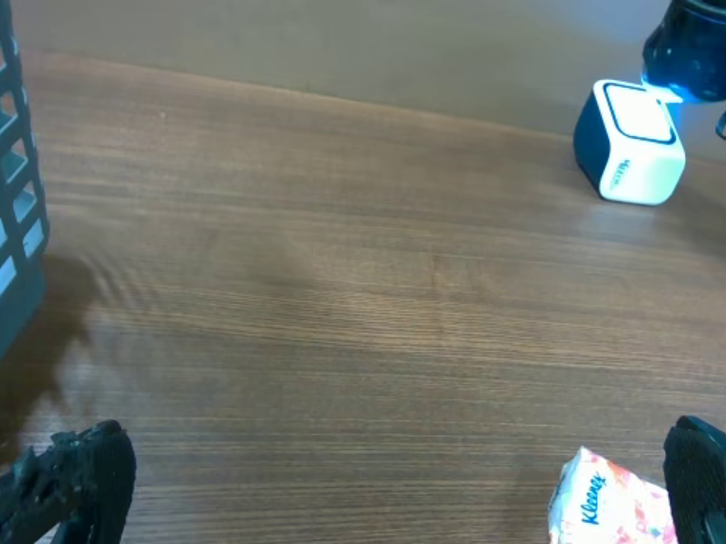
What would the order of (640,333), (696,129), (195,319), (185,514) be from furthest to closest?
(696,129), (640,333), (195,319), (185,514)

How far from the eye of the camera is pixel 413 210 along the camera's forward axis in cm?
43.2

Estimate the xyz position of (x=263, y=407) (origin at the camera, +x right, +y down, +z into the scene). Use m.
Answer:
(-0.053, 0.073, 0.271)

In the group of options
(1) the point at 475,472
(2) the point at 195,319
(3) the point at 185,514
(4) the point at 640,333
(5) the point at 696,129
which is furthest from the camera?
(5) the point at 696,129

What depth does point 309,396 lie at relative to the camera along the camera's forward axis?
0.279 metres

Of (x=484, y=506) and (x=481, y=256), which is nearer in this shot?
(x=484, y=506)

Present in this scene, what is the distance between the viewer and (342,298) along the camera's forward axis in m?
0.340

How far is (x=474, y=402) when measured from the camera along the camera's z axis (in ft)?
0.946

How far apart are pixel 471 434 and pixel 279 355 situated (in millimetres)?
121

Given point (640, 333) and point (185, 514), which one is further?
point (640, 333)

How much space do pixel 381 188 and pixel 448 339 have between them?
0.182 meters

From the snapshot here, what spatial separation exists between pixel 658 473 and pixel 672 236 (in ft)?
0.941

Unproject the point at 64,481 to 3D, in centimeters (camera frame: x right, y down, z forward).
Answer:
(-4.5, 3.1, 7.8)

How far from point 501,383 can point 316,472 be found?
0.126m

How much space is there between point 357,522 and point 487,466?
0.249ft

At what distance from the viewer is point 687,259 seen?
0.436m

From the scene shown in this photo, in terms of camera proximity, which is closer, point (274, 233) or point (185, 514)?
point (185, 514)

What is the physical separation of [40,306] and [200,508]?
6.44 inches

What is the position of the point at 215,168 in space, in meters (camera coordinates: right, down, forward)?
(-0.127, -0.090, 0.440)

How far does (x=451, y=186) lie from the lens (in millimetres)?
472

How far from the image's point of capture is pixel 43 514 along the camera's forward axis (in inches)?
2.90

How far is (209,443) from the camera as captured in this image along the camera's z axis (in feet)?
0.828

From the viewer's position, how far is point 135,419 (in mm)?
258
